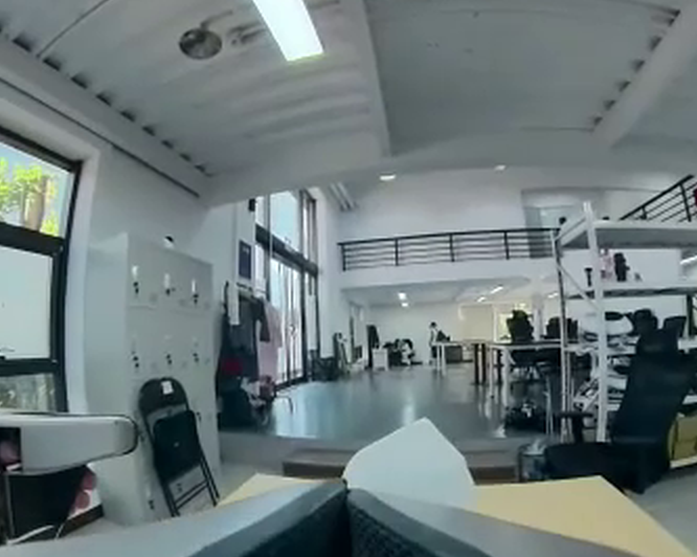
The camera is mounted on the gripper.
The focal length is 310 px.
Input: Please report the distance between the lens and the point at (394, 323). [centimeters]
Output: Roughly 515.8 cm from the viewpoint.
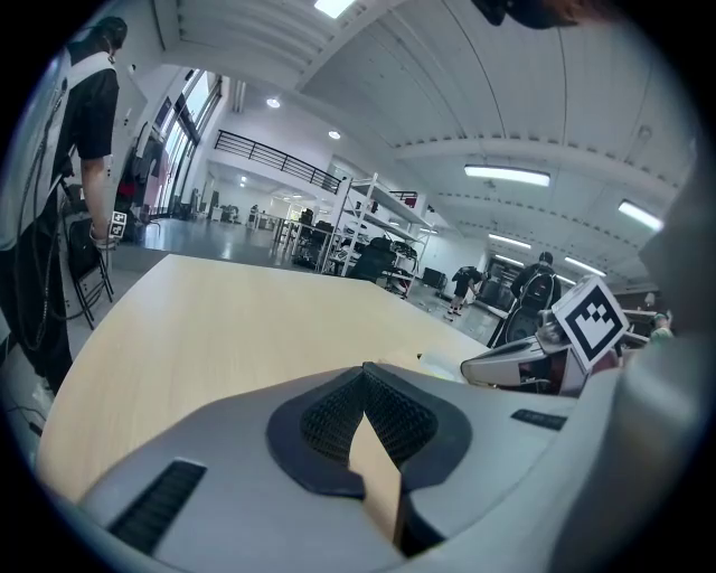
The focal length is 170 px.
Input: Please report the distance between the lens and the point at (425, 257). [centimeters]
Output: Roughly 550.1 cm from the viewpoint.
